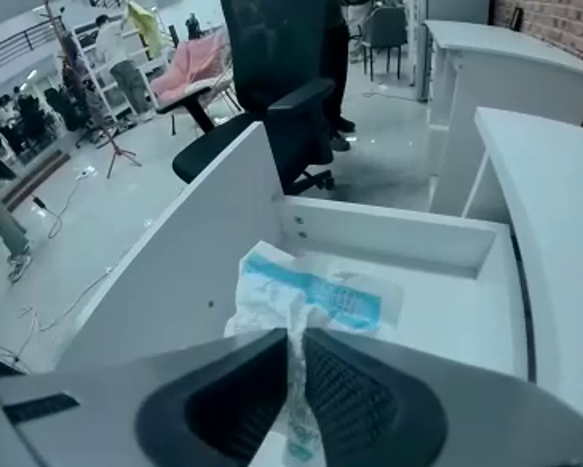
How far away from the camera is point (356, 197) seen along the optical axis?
48.32 inches

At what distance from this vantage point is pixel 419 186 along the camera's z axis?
3.905 ft

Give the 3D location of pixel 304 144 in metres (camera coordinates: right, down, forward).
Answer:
(0.039, -0.274, 0.713)

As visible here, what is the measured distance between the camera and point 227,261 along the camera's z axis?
270mm

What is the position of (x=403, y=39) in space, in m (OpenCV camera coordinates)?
(1.283, -2.200, 2.091)

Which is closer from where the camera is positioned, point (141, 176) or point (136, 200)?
point (136, 200)

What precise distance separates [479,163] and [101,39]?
16.530 ft

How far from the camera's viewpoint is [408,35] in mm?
2121

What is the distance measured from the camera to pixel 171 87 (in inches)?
77.39

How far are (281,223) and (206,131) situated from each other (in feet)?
2.648

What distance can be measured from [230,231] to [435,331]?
0.266 meters

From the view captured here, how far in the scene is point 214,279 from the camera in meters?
0.253

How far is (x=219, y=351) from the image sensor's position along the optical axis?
0.275ft

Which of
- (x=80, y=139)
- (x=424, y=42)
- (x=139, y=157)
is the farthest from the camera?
(x=80, y=139)

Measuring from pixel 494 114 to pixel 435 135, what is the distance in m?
0.957

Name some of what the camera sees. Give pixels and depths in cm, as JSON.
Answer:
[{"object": "open drawer", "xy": [414, 229], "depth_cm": 27.7}]

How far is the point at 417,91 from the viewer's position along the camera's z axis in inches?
72.14

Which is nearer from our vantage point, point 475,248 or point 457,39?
point 475,248
